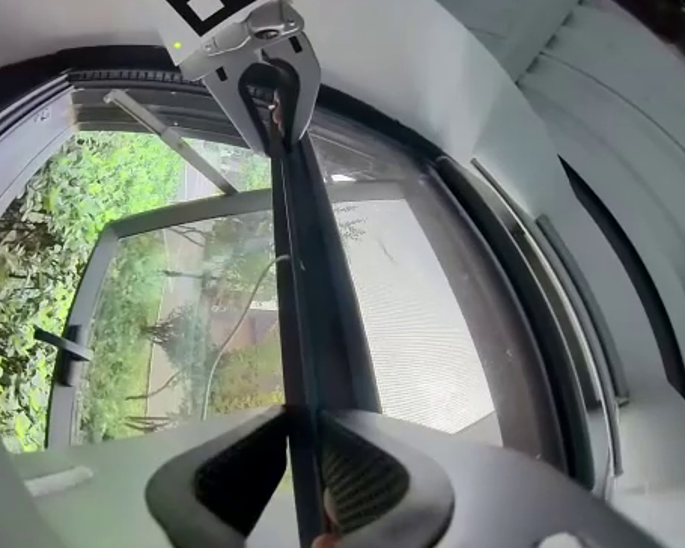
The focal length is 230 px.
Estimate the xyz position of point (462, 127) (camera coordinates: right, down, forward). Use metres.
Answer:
(0.283, -0.336, 0.465)

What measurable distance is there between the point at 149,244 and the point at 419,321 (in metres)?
0.583

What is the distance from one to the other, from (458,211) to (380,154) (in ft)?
0.646

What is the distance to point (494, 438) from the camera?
0.271 meters

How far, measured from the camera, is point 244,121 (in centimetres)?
17.9

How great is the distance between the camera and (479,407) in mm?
306

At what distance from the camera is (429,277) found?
1.406ft

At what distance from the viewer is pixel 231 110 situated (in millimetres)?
168

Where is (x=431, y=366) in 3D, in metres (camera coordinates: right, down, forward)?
(0.143, 0.142, 0.337)

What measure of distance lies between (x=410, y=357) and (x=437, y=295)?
0.131 m

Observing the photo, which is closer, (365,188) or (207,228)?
(207,228)

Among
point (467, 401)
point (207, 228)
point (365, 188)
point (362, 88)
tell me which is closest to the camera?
point (467, 401)

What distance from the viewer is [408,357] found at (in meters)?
0.341

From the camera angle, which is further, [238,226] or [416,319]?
[238,226]

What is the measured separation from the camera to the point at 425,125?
455mm

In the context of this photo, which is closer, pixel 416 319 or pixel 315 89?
pixel 315 89

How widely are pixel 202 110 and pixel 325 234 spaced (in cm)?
37.6

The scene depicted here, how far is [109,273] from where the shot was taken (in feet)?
1.167

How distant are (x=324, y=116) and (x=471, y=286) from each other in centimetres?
39.5

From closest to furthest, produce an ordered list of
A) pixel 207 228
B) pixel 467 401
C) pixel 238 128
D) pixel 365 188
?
pixel 238 128 → pixel 467 401 → pixel 207 228 → pixel 365 188

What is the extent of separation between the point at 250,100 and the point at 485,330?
44.9cm

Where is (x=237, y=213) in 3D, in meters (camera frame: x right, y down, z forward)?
(-0.233, -0.142, 0.473)

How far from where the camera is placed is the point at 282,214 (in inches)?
5.72
